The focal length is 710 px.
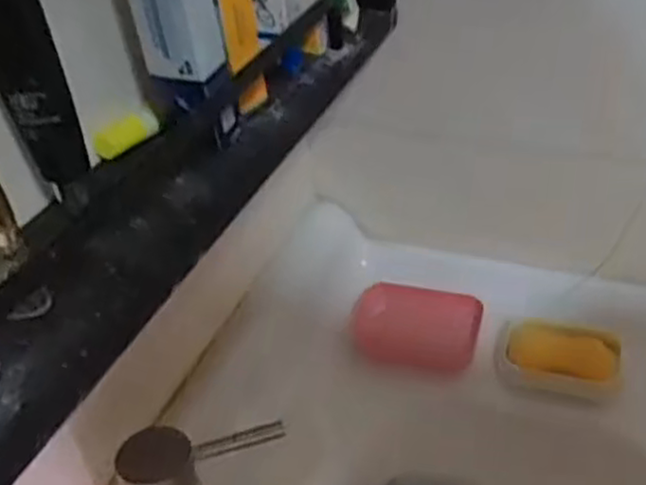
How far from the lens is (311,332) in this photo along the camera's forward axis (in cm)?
69.8

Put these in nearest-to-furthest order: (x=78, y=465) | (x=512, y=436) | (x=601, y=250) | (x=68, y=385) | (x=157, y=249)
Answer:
(x=68, y=385) → (x=157, y=249) → (x=78, y=465) → (x=512, y=436) → (x=601, y=250)

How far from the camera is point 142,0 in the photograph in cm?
41.6

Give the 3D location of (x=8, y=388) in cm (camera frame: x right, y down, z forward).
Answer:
(-13.1, 6.2, 31.9)

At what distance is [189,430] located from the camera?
0.622 m

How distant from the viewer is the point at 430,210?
0.773m

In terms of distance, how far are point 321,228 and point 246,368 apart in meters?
0.207

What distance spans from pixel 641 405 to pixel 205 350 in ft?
1.340

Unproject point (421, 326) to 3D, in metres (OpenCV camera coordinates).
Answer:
(0.107, 0.091, 0.760)

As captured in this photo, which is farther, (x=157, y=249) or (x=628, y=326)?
(x=628, y=326)

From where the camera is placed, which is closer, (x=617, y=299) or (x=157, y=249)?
(x=157, y=249)

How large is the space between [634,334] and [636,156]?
0.587 ft

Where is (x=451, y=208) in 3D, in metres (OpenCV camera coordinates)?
(0.141, -0.037, 0.765)

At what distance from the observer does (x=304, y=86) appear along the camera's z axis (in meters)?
0.541

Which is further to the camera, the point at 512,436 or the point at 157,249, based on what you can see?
the point at 512,436

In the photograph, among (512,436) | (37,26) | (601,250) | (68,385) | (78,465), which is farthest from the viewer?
(601,250)

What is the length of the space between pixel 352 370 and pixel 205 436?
150 mm

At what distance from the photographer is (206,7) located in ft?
1.407

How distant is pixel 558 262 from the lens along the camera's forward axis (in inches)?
30.42

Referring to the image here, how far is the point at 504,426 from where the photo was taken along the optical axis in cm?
66.4

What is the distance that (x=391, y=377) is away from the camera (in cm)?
69.2

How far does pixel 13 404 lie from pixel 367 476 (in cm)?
42.0
